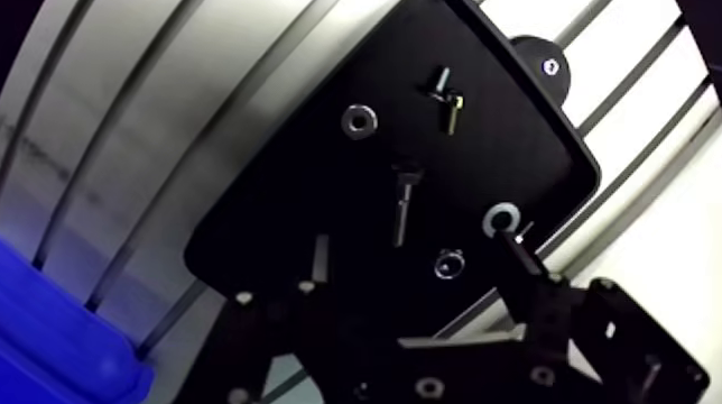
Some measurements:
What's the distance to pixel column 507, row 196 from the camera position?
It's roughly 233mm from the lens.
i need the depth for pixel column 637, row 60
Depth: 205mm.
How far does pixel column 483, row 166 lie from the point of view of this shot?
Around 224mm.
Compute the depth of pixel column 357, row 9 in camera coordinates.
Somewhere near 188mm.
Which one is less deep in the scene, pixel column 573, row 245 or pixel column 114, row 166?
Closer: pixel column 114, row 166
